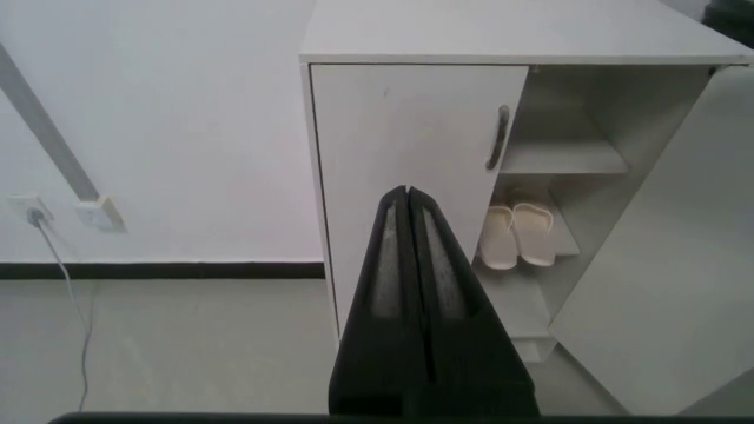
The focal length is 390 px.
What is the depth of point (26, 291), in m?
1.02
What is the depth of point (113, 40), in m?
0.61
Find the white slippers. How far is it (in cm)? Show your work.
Position in the image: (522, 231)
Endpoints: (515, 234), (551, 234)
Apparent size = 551 - 515 = 36 px
True size ~ 7.0 cm
Depth = focal length * true size / apparent size = 390 * 7.0 / 36 = 75.8 cm
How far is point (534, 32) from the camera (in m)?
0.42
